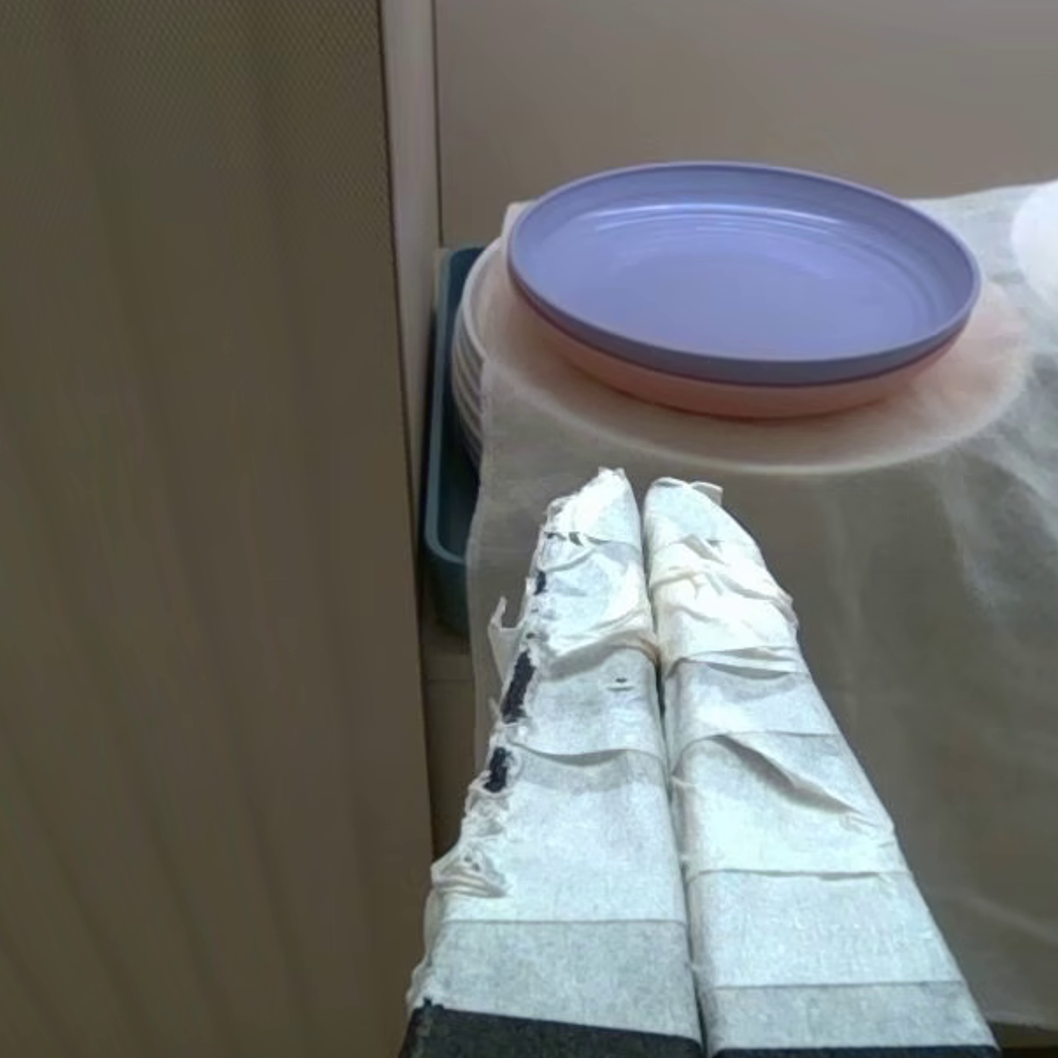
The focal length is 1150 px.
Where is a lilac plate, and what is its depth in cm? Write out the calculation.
Pixel: (732, 272)
Edge pixels: (510, 261), (979, 286)
Span in the image = √((979 - 510)² + (286 - 261)²) = 470 px
Real span ≈ 19.2 cm
Distance from the camera = focal length · real span / span in the image = 1150 · 19.2 / 470 = 47.0 cm
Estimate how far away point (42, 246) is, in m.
0.296
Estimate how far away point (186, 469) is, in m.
0.346
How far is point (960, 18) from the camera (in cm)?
63.3
